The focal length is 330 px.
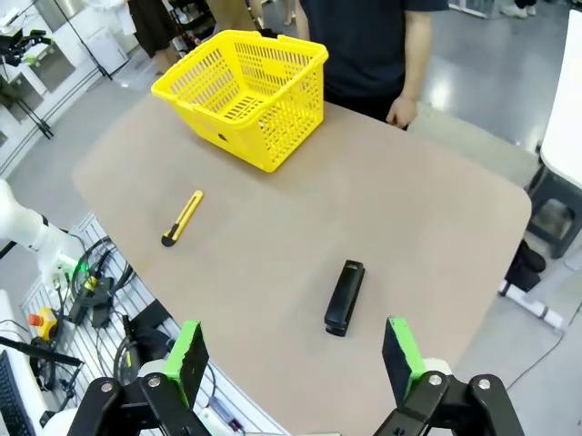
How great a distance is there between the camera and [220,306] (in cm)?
57.6

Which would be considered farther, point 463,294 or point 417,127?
point 417,127

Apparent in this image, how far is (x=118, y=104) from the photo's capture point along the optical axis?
2867 millimetres

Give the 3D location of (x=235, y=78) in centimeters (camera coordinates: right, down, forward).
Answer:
(-15.1, -39.8, 82.0)

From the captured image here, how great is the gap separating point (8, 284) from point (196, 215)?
2.617 meters

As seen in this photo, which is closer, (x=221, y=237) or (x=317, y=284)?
(x=317, y=284)

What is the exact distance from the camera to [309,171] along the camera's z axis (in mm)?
674

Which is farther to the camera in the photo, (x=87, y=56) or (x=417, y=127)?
(x=87, y=56)

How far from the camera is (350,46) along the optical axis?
2.555 feet

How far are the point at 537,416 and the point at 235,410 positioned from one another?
130.2cm

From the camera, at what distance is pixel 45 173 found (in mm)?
2705

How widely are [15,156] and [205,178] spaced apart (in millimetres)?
4083

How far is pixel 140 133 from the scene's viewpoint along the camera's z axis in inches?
36.46

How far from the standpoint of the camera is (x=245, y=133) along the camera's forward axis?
55.9 centimetres

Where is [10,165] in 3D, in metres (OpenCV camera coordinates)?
(-3.570, -0.773, 3.053)

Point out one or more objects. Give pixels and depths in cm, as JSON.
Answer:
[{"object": "yellow utility knife", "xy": [183, 219], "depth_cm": 68.8}, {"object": "black stapler", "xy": [345, 296], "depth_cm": 48.7}, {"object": "basket", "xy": [283, 127], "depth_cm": 62.4}]

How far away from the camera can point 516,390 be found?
105.2 centimetres

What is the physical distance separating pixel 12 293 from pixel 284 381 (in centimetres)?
271.3
